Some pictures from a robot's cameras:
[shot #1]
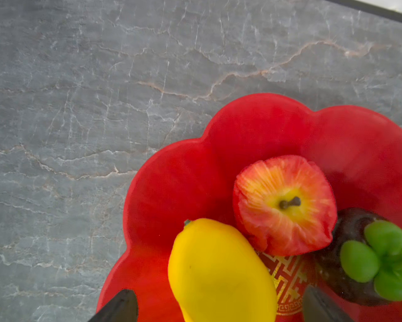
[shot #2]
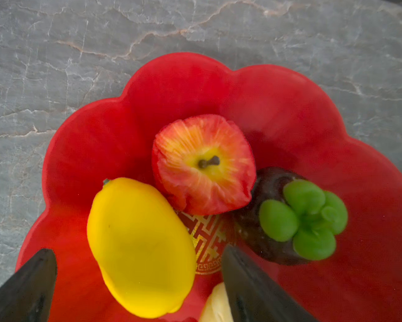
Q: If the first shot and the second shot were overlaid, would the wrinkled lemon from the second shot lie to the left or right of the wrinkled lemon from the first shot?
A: left
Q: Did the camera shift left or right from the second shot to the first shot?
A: left
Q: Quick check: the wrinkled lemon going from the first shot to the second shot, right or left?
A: left
